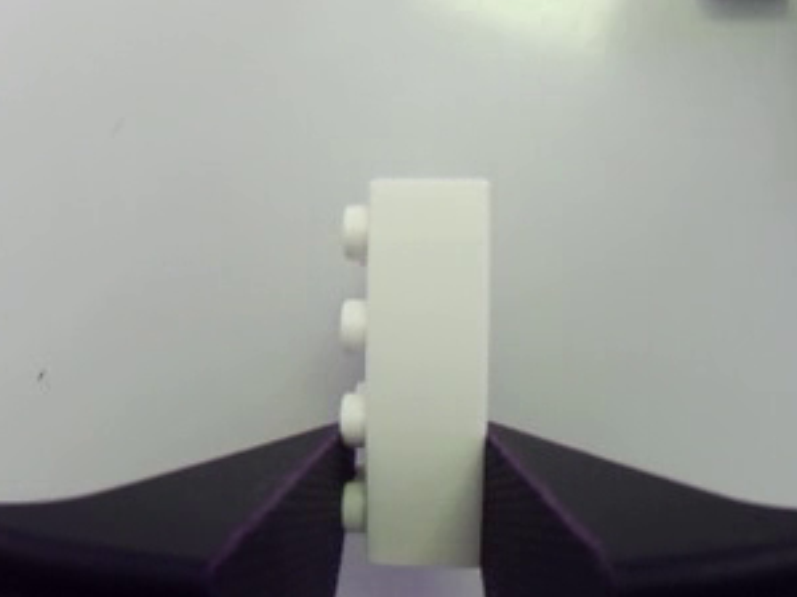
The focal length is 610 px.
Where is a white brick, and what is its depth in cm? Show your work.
Position in the image: (433, 361)
Endpoints: (363, 373), (489, 373)
Span in pixels = 489 - 363 = 126 px
Physical span ≈ 2.3 cm
Depth = focal length * physical span / span in pixels = 610 * 2.3 / 126 = 11.1 cm
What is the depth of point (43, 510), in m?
0.054
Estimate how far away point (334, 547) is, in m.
0.106
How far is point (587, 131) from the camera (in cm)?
14.4
